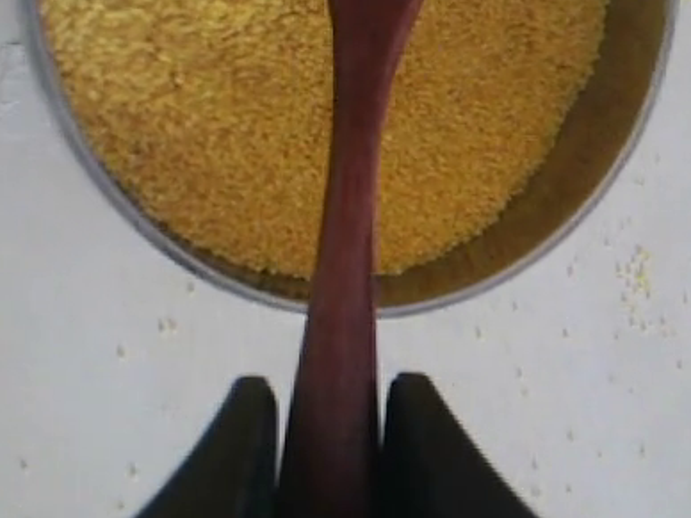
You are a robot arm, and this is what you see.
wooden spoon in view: Yes
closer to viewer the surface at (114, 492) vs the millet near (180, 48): The millet near (180, 48)
